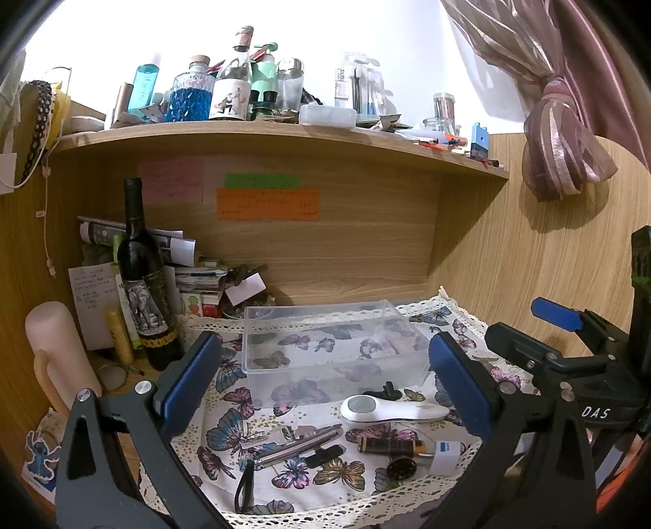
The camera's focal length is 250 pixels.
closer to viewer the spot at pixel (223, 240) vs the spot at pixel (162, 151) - The spot at pixel (162, 151)
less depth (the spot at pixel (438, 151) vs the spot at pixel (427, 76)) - The spot at pixel (438, 151)
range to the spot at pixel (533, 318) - 32.8cm
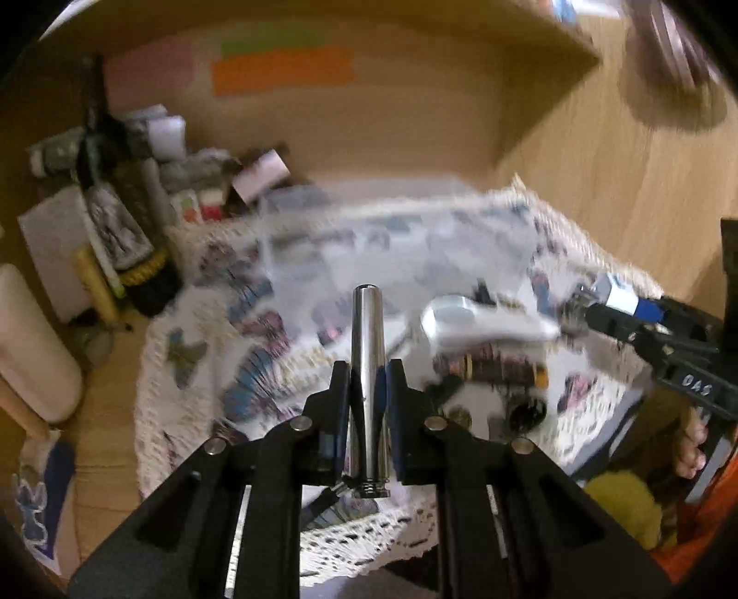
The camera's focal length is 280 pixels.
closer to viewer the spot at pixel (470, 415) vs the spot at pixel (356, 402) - The spot at pixel (356, 402)
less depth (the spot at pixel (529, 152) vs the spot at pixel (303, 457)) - The spot at pixel (303, 457)
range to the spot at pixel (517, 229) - 42.0cm
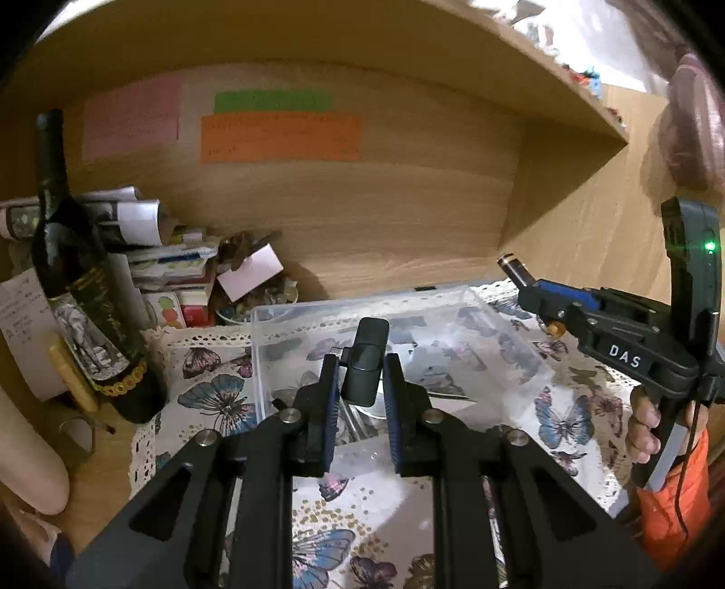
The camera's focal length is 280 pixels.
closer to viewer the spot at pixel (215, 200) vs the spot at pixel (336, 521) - The spot at pixel (336, 521)
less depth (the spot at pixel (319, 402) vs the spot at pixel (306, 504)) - The spot at pixel (319, 402)
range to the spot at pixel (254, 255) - 28.8cm
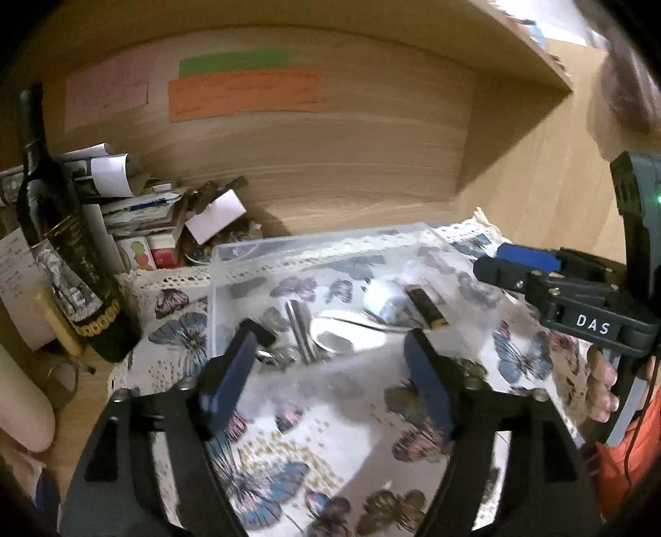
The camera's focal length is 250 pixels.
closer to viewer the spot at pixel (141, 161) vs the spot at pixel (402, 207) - The spot at pixel (141, 161)
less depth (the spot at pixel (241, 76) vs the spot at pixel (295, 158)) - The spot at pixel (241, 76)
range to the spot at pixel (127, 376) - 17.3cm
